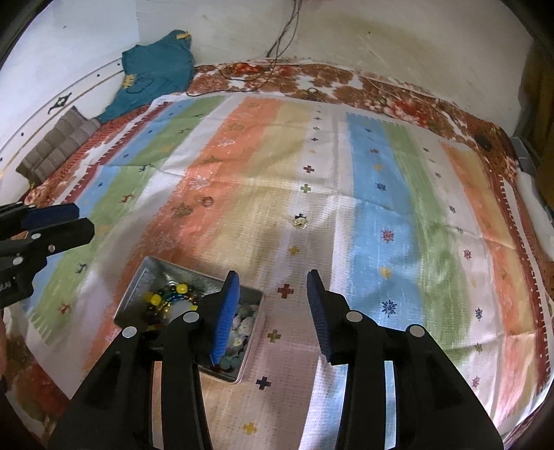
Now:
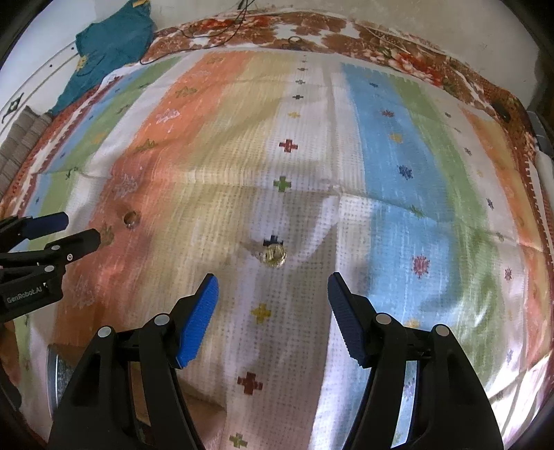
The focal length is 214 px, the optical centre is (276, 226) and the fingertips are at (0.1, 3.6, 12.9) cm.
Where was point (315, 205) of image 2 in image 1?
[324, 199]
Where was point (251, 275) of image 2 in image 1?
[288, 232]
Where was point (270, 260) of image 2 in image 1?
[299, 225]
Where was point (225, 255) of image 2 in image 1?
[273, 222]
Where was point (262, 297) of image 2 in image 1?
[294, 243]
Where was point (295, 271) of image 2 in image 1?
[312, 231]
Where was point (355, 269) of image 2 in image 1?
[345, 232]
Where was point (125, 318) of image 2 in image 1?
[200, 256]
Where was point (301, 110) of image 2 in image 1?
[316, 148]
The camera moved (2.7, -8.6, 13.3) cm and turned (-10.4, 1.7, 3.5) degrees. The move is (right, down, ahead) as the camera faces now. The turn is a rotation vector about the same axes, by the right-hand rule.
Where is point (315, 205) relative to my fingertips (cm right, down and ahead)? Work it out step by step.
Same point in image 1: (324, 199)
Lens distortion: small
Corrected for the turn = (324, 199) rotated by (10.4, -1.7, -3.5) degrees = (316, 156)
Disparity in y = 156 - 205 = -49 px
Pixels from centre = 156 - 226 = -70 px
Depth = (focal length * move down - pixels from centre * move ahead) / disparity = (214 * (-8.6) - (-70) * 13.3) / (-49) = (-1840.4 - (-931)) / (-49) = -909.4 / (-49) = 18.6 cm
Right of the camera = (x - centre x) * depth / focal length = (315 - 276) * 18.6 / 214 = 3.4 cm
Down from the camera = (y - centre y) * depth / focal length = (205 - 226) * 18.6 / 214 = -1.8 cm
From the fingertips = (right, down, depth) - fingertips = (3.4, -1.8, 18.6) - (0.1, 3.6, 12.9) = (3.3, -5.4, 5.7) cm
Is that point where the fingertips would close? no
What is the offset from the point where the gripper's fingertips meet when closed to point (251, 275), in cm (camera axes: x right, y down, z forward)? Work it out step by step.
Same point in image 1: (288, 232)
Lens distortion: small
Corrected for the turn = (288, 232) rotated by (10.4, -1.7, -3.5) degrees = (281, 192)
Disparity in y = 192 - 275 = -83 px
Pixels from centre = 192 - 226 = -34 px
Depth = (focal length * move down - pixels from centre * move ahead) / disparity = (214 * (-8.6) - (-34) * 13.3) / (-83) = (-1840.4 - (-452.2)) / (-83) = -1388.2 / (-83) = 16.7 cm
Right of the camera ~ -2.0 cm
Down from the camera ~ 4.0 cm
From the fingertips = (right, down, depth) - fingertips = (-2.0, 4.0, 16.7) - (0.1, 3.6, 12.9) = (-2.1, 0.4, 3.8) cm
Is that point where the fingertips would close? no
